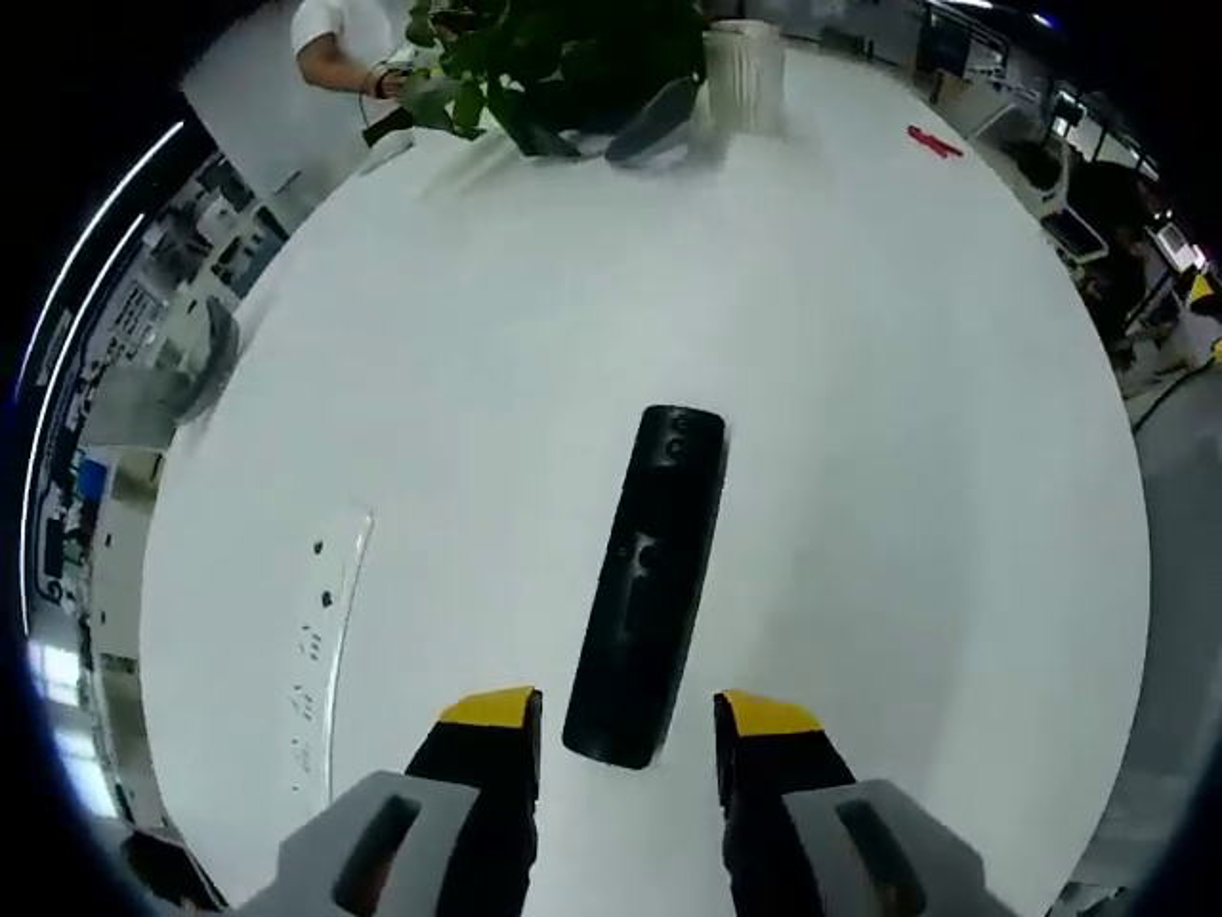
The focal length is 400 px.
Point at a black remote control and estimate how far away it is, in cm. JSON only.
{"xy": [642, 616], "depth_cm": 15.4}
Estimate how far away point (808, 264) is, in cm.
21.1
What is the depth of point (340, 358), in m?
0.248
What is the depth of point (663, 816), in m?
0.133
